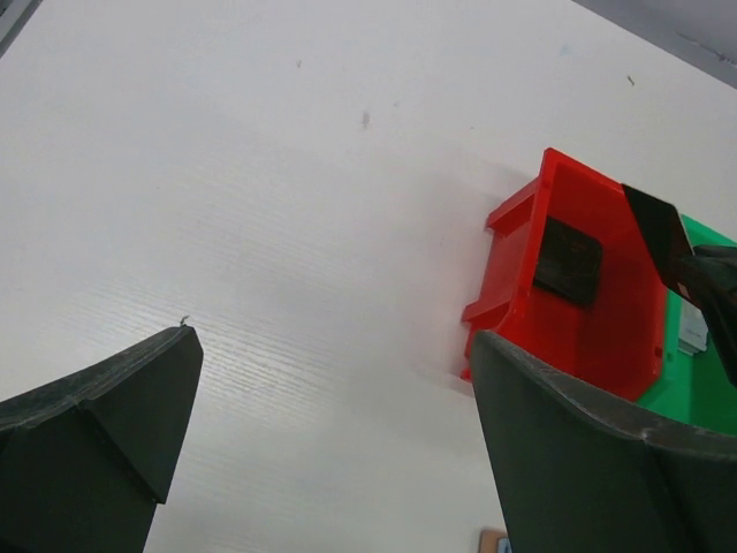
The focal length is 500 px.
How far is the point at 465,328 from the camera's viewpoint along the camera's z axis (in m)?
0.400

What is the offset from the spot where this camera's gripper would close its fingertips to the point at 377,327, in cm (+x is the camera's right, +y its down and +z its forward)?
(1.7, 2.0, 22.7)

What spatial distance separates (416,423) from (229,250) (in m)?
0.185

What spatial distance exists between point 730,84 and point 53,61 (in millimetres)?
718

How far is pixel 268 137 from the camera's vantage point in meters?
0.395

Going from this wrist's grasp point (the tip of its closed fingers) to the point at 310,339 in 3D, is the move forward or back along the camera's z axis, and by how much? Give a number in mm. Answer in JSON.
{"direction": "forward", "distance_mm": 209}

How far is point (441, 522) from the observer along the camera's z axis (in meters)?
0.350

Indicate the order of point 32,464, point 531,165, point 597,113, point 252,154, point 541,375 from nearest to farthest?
1. point 32,464
2. point 541,375
3. point 252,154
4. point 531,165
5. point 597,113

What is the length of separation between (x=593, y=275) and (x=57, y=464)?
0.433 meters

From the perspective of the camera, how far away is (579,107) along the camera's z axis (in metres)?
0.518

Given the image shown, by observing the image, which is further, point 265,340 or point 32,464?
point 265,340

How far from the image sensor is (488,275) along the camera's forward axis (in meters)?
0.409

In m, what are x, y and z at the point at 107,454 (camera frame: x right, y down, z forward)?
(-0.050, 0.034, 0.092)

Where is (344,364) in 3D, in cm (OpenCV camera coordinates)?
(-1.7, 6.4, 36.0)

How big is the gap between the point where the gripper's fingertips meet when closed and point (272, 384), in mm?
207

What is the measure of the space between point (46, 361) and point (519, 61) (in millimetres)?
491

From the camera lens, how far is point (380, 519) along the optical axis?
337 mm

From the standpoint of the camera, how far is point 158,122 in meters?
0.368

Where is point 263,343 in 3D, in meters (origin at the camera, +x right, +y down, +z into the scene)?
(-0.074, 0.047, 0.346)

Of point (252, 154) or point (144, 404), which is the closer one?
point (144, 404)

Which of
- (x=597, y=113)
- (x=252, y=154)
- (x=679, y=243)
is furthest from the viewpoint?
(x=597, y=113)

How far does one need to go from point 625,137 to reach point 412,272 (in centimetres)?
29.9

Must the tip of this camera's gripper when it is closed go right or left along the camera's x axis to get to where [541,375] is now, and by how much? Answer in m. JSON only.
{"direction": "right", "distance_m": 0.046}

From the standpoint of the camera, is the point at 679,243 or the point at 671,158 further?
the point at 671,158

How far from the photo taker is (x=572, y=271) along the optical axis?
0.429m

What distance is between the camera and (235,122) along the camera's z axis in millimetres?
389

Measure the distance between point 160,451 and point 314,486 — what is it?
234mm
